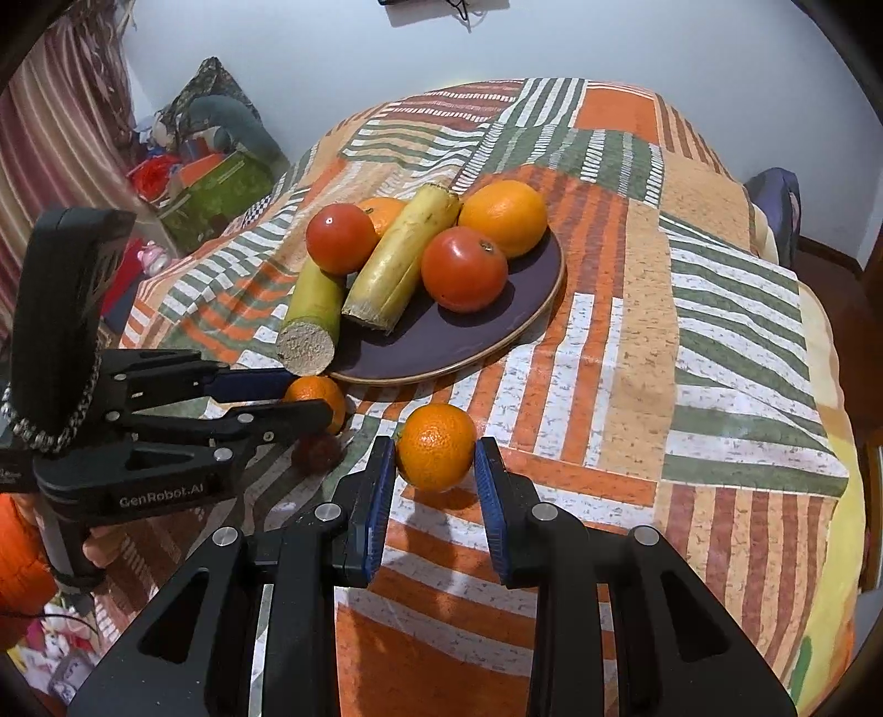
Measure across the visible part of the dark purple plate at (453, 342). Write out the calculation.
Actual span ≈ 14.4 cm
Edge pixels: (330, 375), (564, 276)
Span in the image = √((564 - 330)² + (375 - 276)²) = 254 px
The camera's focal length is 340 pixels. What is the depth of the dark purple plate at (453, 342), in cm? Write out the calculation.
Distance = focal length × actual span / span in the image = 340 × 14.4 / 254 = 19.3 cm
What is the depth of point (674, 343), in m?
0.142
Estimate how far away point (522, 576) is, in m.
0.064
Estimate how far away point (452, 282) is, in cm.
17.7
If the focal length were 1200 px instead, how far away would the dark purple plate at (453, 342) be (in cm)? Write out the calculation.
Distance = focal length × actual span / span in the image = 1200 × 14.4 / 254 = 68.0 cm
